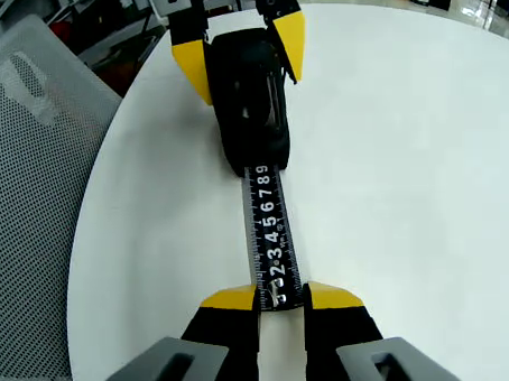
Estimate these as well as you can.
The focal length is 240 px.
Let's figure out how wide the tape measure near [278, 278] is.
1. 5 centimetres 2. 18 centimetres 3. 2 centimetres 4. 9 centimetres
3

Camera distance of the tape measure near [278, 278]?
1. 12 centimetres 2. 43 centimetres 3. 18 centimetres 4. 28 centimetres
1

